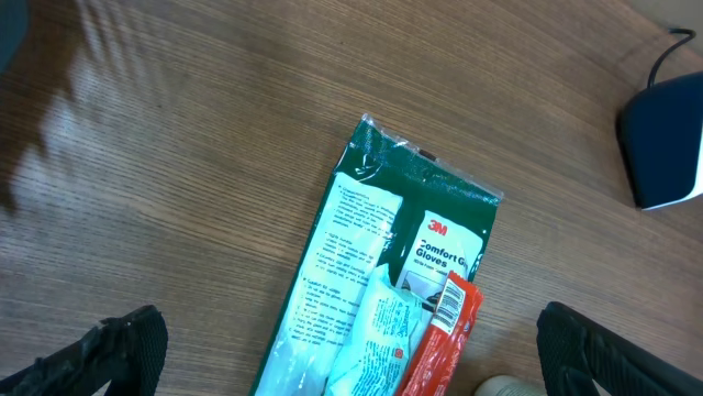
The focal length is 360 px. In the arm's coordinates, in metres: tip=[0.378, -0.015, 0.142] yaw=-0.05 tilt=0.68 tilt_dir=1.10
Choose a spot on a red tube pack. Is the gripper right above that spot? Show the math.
Red tube pack: pixel (435, 359)
Spot straight below the gripper: (278, 282)
Gap right in the picture ≈ 0.089 m
Gap up in the picture ≈ -0.044 m
Picture right, in the arm's axes = (cos(yaw), sin(yaw)) = (cos(-0.05), sin(-0.05)) = (0.999, -0.050)
Picture up, in the arm's axes = (-sin(yaw), cos(yaw)) = (0.050, 0.999)
Move = gap right × picture right + gap up × picture up = 0.089 × (0.999, -0.050) + (-0.044) × (0.050, 0.999) = (0.087, -0.048) m
Goal = tip + move = (0.378, -0.015) + (0.087, -0.048) = (0.465, -0.063) m
Distance to move = √(0.087² + (-0.048)²) = 0.099 m
Lined up (within 0.02 m)? 0.099 ≥ 0.02, so no
